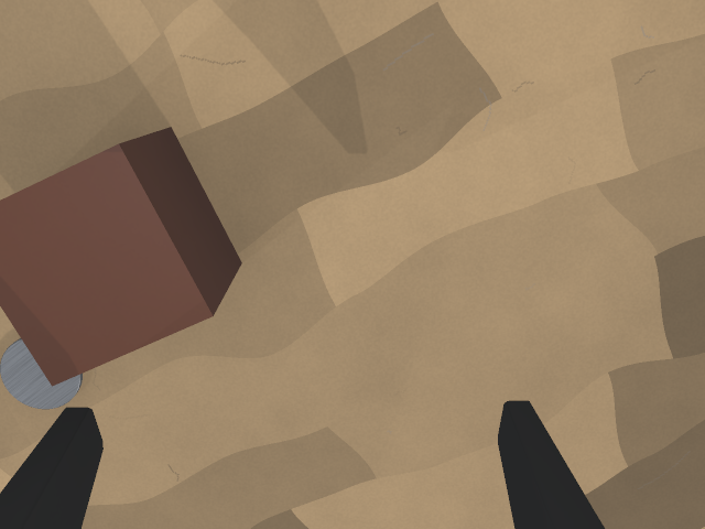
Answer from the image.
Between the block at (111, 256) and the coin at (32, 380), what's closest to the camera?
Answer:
The block, by the look of it.
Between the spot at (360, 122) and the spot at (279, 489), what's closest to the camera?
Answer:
The spot at (360, 122), by the look of it.
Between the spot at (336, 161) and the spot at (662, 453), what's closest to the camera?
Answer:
The spot at (336, 161), by the look of it.
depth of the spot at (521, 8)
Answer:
It's 15.7 centimetres away.
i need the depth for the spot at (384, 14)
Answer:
15.8 centimetres.
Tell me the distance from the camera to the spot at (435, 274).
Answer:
I'd estimate 17.7 centimetres.
